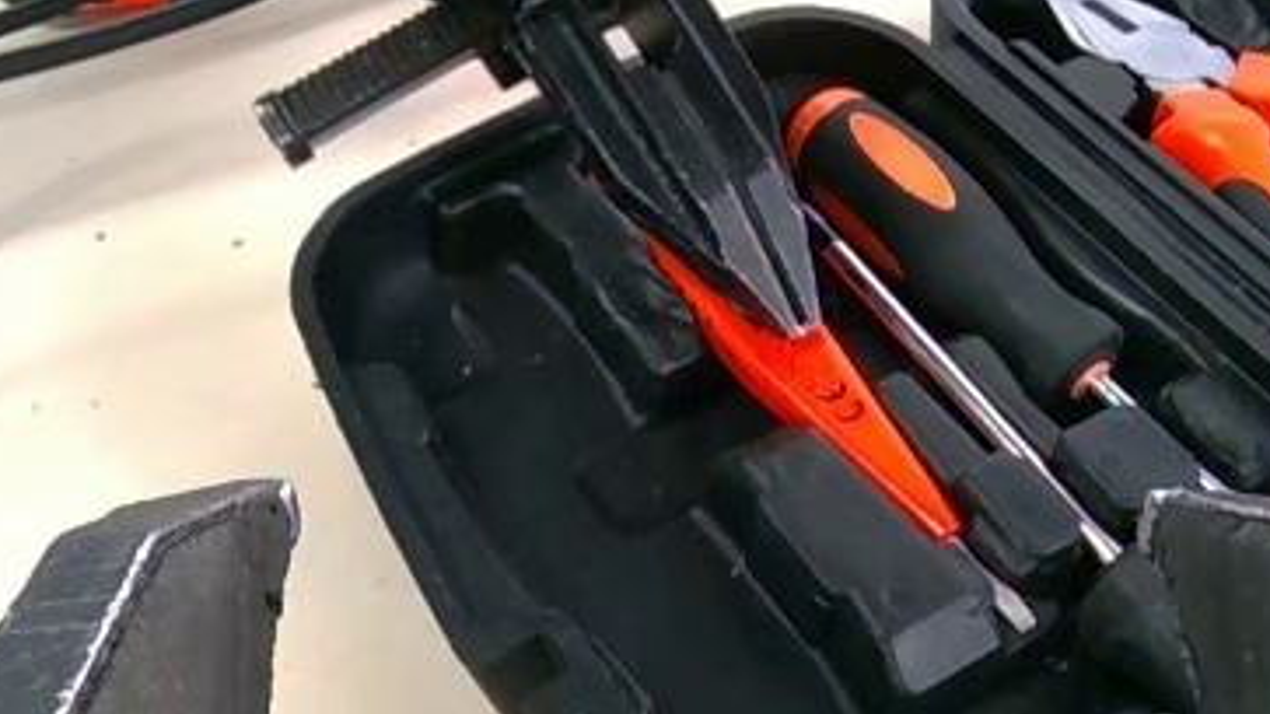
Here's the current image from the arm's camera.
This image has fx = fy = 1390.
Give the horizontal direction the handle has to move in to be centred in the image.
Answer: Left
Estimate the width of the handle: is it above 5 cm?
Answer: Nope
